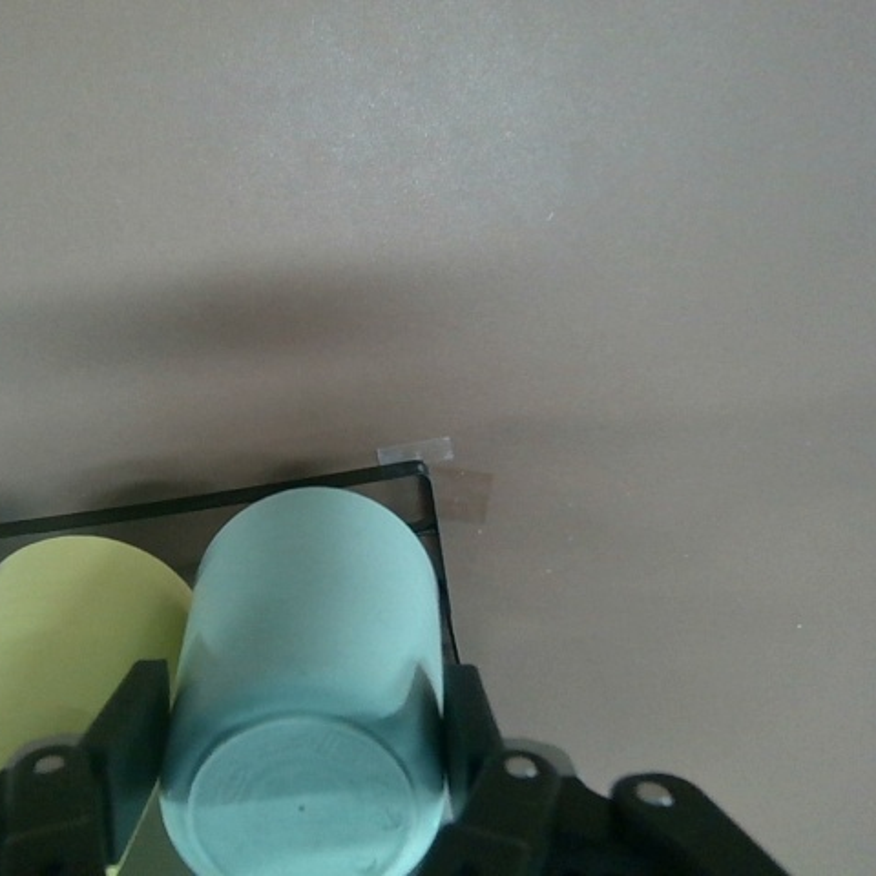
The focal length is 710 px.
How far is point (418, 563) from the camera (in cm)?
19.2
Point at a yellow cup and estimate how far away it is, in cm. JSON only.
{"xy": [42, 639], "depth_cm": 17.7}
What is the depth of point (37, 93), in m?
0.25
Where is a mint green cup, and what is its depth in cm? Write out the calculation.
Position in the image: (307, 621)
Opposite edges: (177, 682), (444, 682)
Size in the image = 444 − 177 = 267 px
Physical size ≈ 5.6 cm
Distance = focal length × physical size ÷ size in the image = 710 × 5.6 ÷ 267 = 14.9 cm
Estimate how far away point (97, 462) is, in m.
0.29
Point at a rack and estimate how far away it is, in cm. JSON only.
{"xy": [225, 499], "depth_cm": 29.2}
